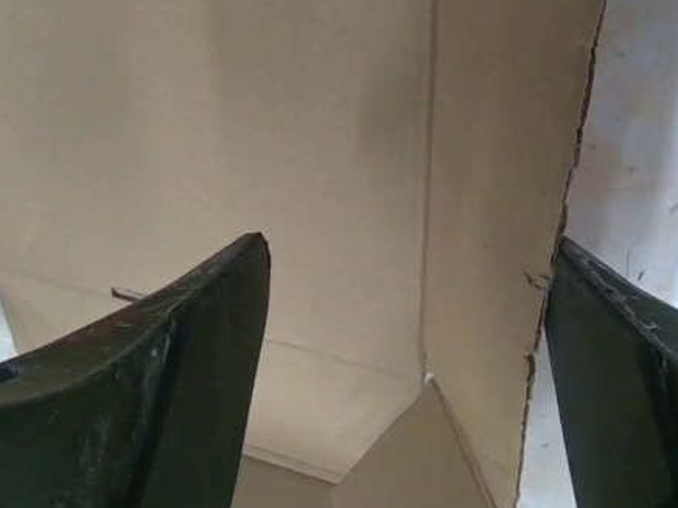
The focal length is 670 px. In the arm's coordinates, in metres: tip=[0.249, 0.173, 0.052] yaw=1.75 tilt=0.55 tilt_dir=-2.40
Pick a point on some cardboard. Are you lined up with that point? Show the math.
Cardboard: pixel (204, 3)
Going straight down, the gripper lands at: (448, 180)
Offset right in the image: about -0.069 m
Offset up in the image: about 0.043 m
Image right, in the arm's axes = (cos(yaw), sin(yaw)) = (cos(1.75), sin(1.75)) = (-0.178, 0.984)
Image up, in the arm's axes = (-sin(yaw), cos(yaw)) = (-0.984, -0.178)
Move = offset right * image right + offset up * image up = -0.069 * (-0.178, 0.984) + 0.043 * (-0.984, -0.178) = (-0.030, -0.076) m
Goal = tip + move = (0.249, 0.173) + (-0.030, -0.076) = (0.219, 0.097) m
Distance to move = sqrt((-0.030)^2 + (-0.076)^2) = 0.082 m
Lined up (within 0.02 m)? 0.082 >= 0.02, so no
